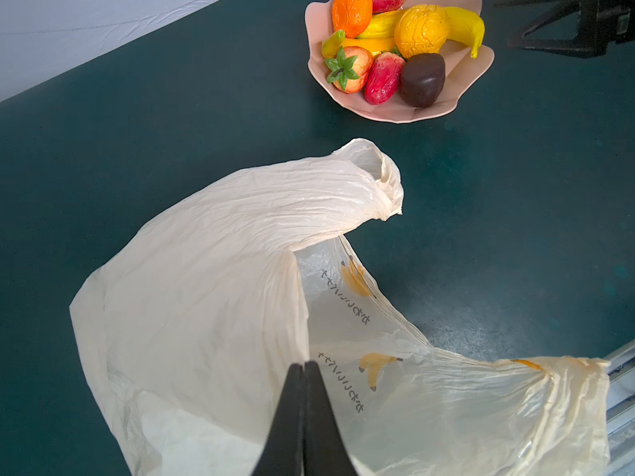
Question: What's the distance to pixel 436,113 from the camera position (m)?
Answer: 0.338 m.

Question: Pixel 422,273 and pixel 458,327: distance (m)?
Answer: 0.074 m.

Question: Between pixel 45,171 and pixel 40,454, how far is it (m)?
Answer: 0.363 m.

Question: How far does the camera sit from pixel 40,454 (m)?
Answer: 0.320 m.

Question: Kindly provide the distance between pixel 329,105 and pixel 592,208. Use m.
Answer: 0.378 m.

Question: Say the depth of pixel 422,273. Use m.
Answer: 0.362 m.

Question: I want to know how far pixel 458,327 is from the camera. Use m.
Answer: 0.351 m.

